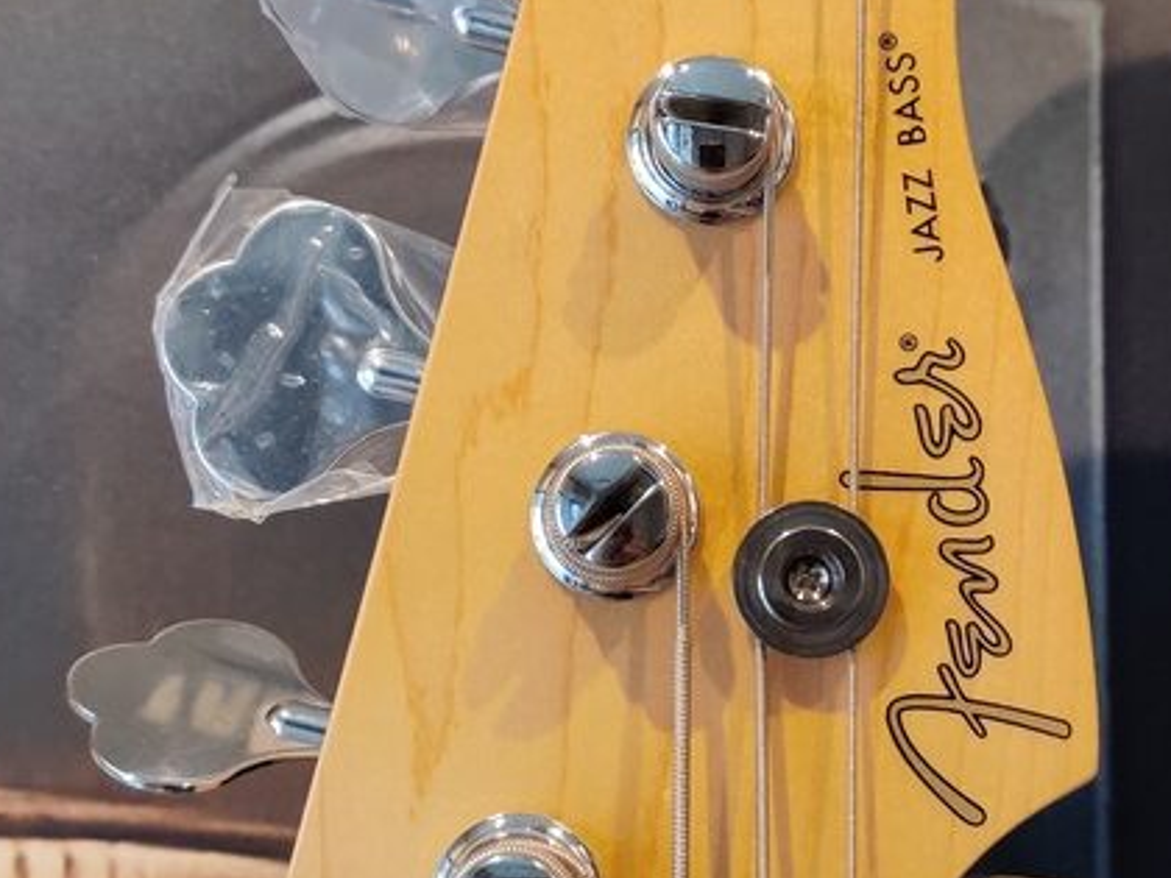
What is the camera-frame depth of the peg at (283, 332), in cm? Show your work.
Opposite edges: (262, 190), (262, 522)
Actual size parallel to the image plane: about 4.2 cm
Size in the image = 522 - 190 = 332 px
Focal length: about 2170 px
Distance = focal length * actual size / size in the image = 2170 * 4.2 / 332 = 27.5 cm
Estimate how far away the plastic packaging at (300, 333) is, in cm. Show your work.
Opposite edges: (262, 189), (262, 522)
Actual size parallel to the image plane: about 4.2 cm
Size in the image = 522 - 189 = 333 px
Distance = focal length * actual size / size in the image = 2170 * 4.2 / 333 = 27.4 cm
